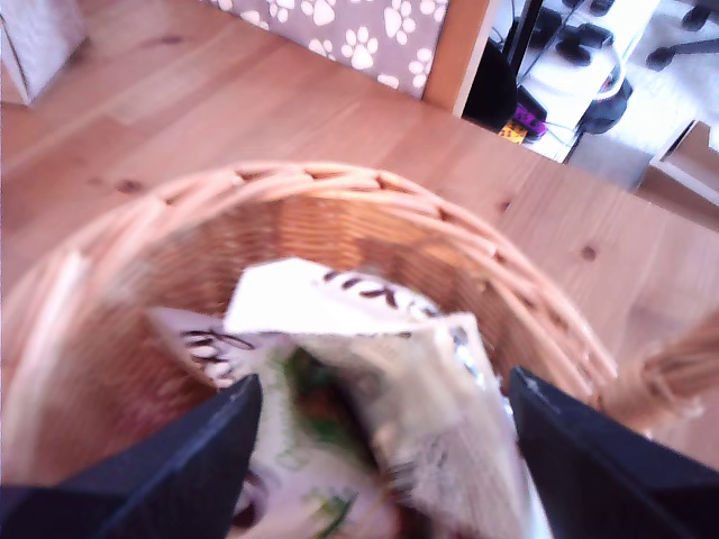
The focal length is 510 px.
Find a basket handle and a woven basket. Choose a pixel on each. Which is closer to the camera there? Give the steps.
Basket handle: pixel (657, 390), depth ≈ 12.9 cm
Woven basket: pixel (91, 378), depth ≈ 15.5 cm
Comparison: 12.9 < 15.5
Closer: basket handle
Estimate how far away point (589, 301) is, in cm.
30.5
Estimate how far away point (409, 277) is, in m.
0.204
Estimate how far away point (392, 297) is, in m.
0.164
